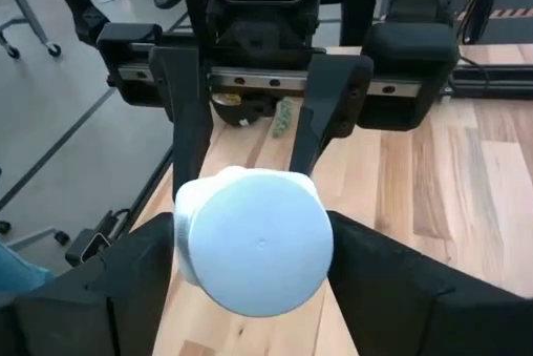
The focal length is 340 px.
Prompt: how far to strafe and how far to raise or lower to aim at the white bottle
Round it.
Response: left 0 centimetres, up 1 centimetre

